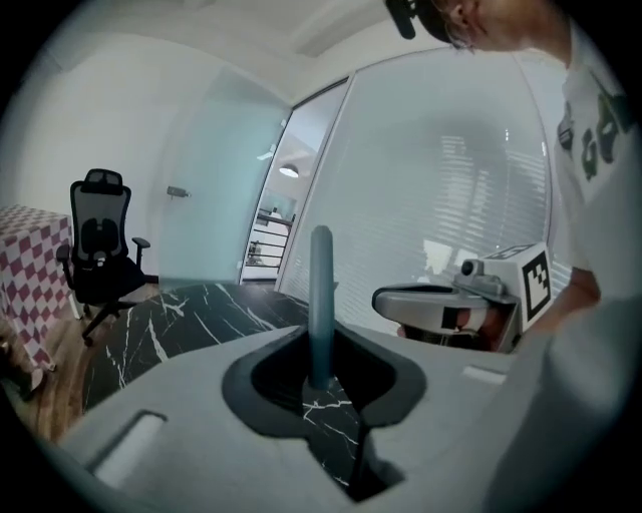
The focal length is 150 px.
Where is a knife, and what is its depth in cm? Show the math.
Location: (319, 292)
Edge pixels: (309, 307), (334, 308)
Span in the image = √((334 - 309)² + (308 - 307)²) = 25 px
Actual span ≈ 1.7 cm
Distance = focal length × actual span / span in the image = 150 × 1.7 / 25 = 10.2 cm
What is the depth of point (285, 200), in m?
2.34
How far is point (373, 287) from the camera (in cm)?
59.1
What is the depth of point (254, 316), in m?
0.49
